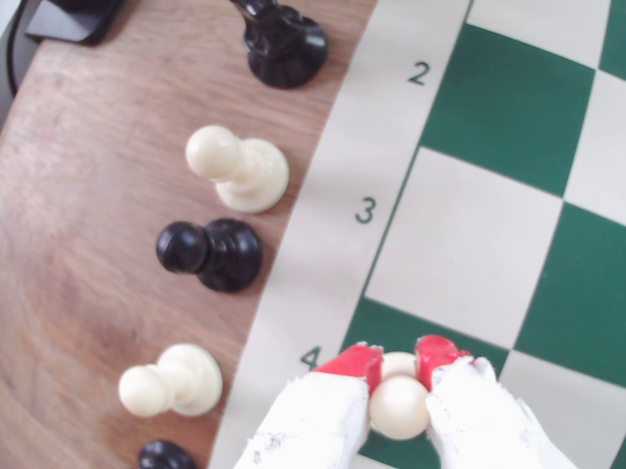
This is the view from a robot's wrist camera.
I'd like to know which is nearer the camera: the point at (68,182) or the point at (265,321). Answer in JSON.
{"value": "point at (265,321)"}
I'd like to know which is nearer the camera: the point at (126,380) or the point at (347,127). Answer in JSON.
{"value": "point at (126,380)"}
I'd like to know which is nearer the camera: the point at (624,176) or the point at (88,282). Answer in JSON.
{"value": "point at (624,176)"}
Tell me the distance from the viewpoint to the point at (261,304). Answer in inches. Answer in JSON.
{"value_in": 5.2}
Estimate how far the point at (261,304) lies from the point at (624,176) in the physical scene. Answer in inches. Answer in JSON.
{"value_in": 3.8}
How far from the point at (88,282) is the point at (347,127), in inches? Answer in JSON.
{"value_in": 3.5}
What's the length of the vector from the point at (126,380) to the point at (68,182), in inches? Answer in JSON.
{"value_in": 3.1}
